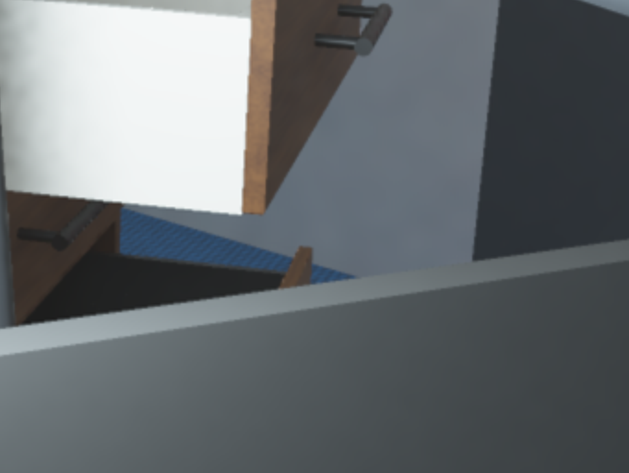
<question>Which is nearer in depth, the point at 482,361 or the point at 205,272? Answer in a sentence.</question>
<answer>The point at 482,361 sits closer.</answer>
<question>How far away from the viewer does the point at 148,305 sit (m)? Answer in a sentence.</question>
<answer>I'd estimate 1.23 meters.</answer>
<question>How far is the point at 198,294 from where the picture was taken (m)? Answer in a sentence.</question>
<answer>It's roughly 1.22 meters from the lens.</answer>
<question>How far does the camera sit from the point at 41,316 (m)? Tell me briefly.</question>
<answer>1.24 meters.</answer>
<question>Which has the larger depth value, the point at 113,291 or the point at 72,85? Tell me briefly.</question>
<answer>Probably the point at 113,291.</answer>
